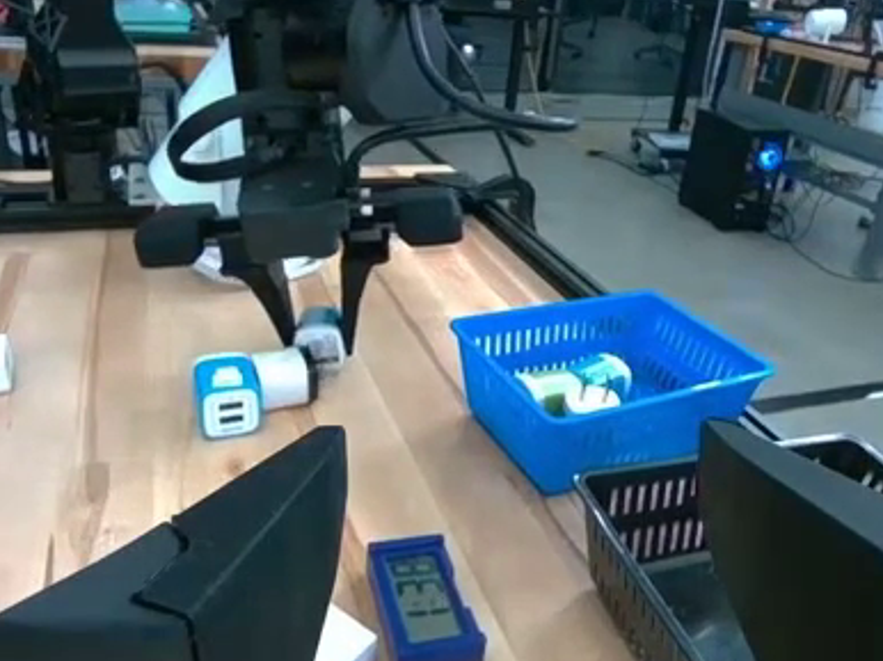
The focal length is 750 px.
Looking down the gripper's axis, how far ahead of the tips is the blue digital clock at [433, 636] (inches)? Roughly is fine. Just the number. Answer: 5
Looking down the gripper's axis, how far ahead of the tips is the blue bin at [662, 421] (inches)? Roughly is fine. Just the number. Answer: 10
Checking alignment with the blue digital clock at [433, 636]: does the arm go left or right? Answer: left
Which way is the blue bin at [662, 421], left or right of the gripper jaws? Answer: right
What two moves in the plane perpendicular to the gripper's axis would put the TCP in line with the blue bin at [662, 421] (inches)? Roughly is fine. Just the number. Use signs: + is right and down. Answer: (3, 5)
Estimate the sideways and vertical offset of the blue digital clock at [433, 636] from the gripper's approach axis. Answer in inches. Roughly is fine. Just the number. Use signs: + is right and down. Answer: (-1, 6)
